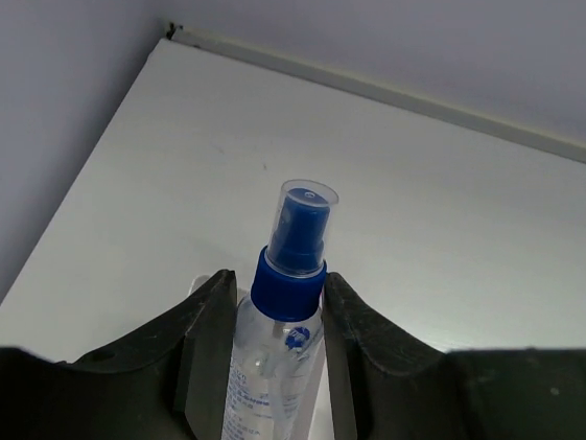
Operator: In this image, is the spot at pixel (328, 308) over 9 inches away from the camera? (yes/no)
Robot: No.
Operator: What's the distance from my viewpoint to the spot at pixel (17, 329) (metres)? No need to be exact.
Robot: Roughly 0.36 metres from the viewpoint.
